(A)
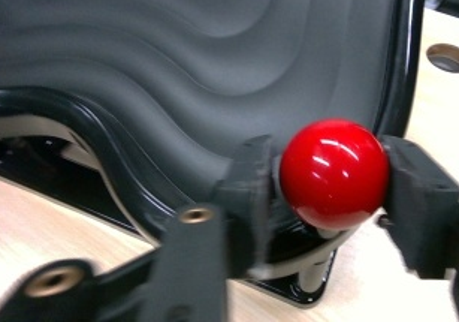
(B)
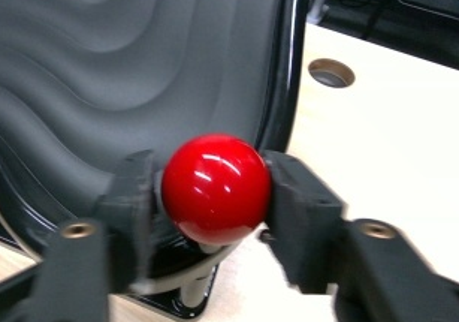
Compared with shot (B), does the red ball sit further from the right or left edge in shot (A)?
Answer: Left.
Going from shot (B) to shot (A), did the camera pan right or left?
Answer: Left.
